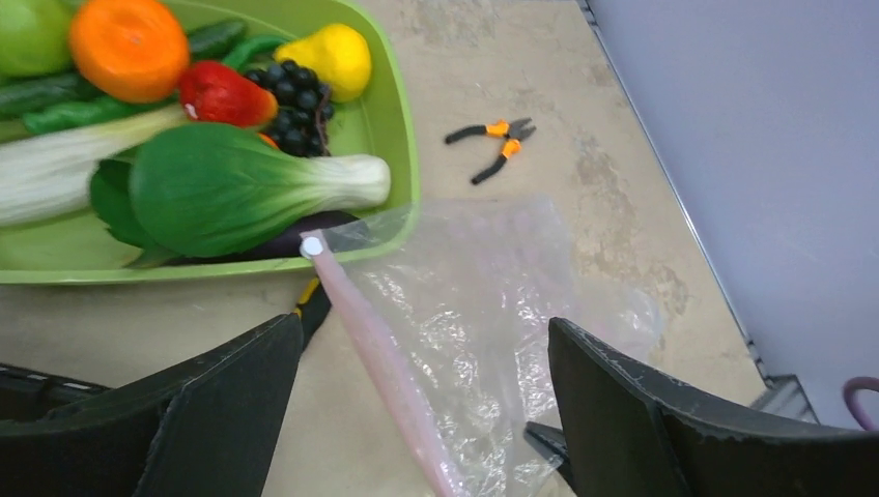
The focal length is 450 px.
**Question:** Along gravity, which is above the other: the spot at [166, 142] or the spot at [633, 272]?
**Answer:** the spot at [166, 142]

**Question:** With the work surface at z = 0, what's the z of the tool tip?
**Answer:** around 0.290 meters

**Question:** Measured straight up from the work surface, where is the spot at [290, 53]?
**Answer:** around 0.055 meters

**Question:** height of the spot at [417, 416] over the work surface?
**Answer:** around 0.123 meters

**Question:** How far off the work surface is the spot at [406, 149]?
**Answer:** around 0.077 meters

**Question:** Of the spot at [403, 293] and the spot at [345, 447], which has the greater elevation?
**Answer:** the spot at [403, 293]

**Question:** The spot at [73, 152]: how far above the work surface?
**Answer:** around 0.047 meters

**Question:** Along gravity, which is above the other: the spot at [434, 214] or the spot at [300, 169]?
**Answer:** the spot at [300, 169]

